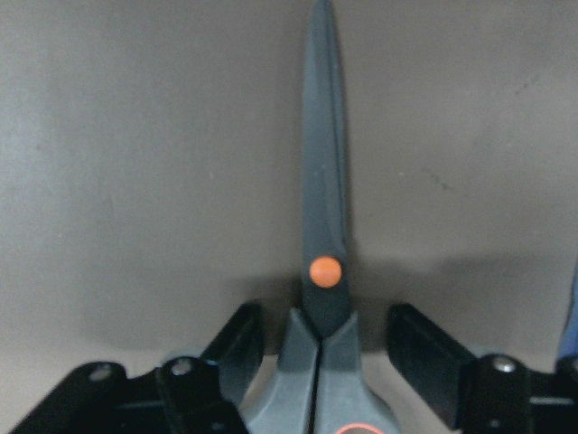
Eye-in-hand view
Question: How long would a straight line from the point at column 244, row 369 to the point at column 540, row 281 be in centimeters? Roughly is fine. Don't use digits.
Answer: ten centimetres

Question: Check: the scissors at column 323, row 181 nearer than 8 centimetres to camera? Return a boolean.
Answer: false

